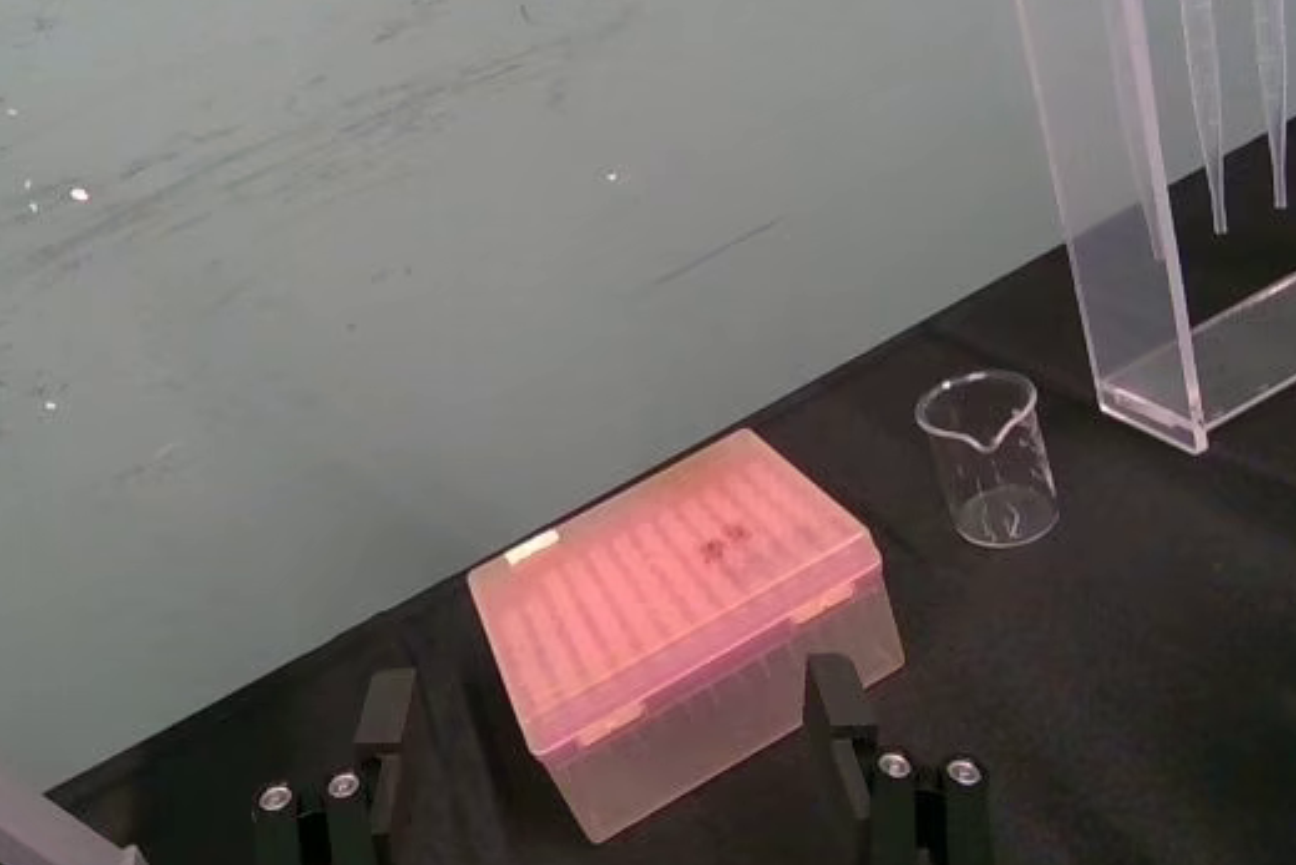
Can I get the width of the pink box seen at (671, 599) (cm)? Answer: roughly 11.8 centimeters
